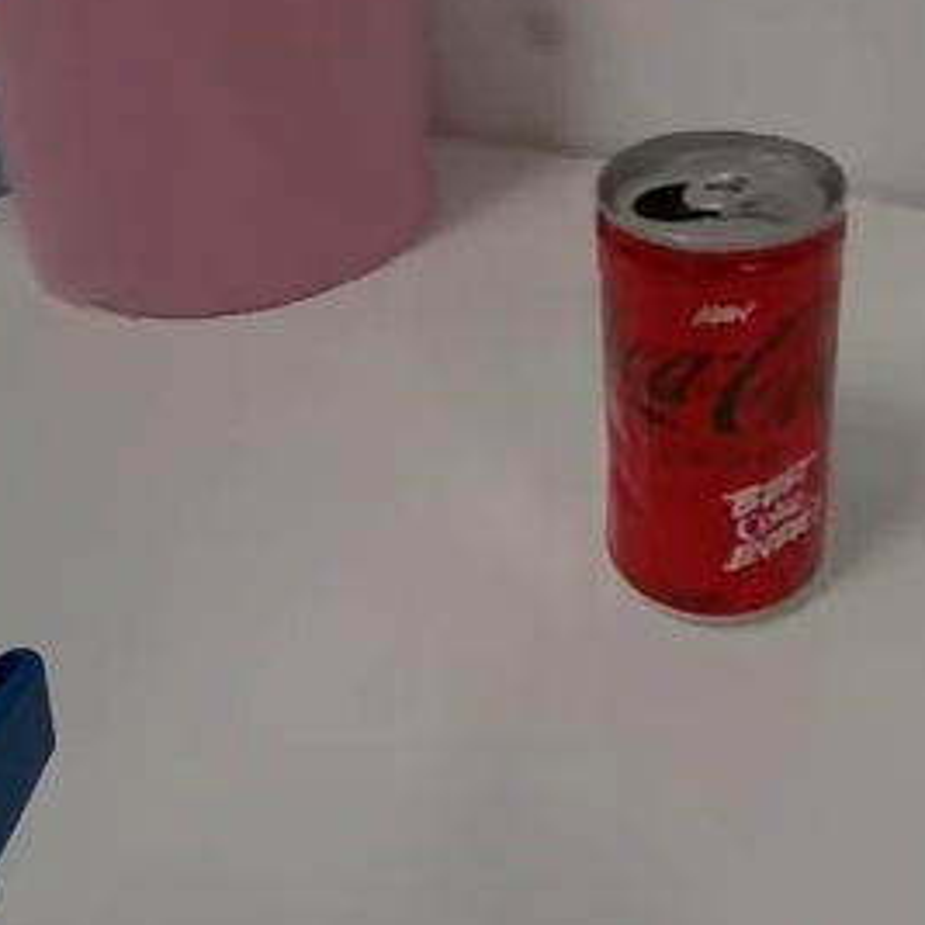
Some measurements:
- object width the aluminum can (centimeters): 4.9
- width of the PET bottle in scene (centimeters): no PET bottle visible
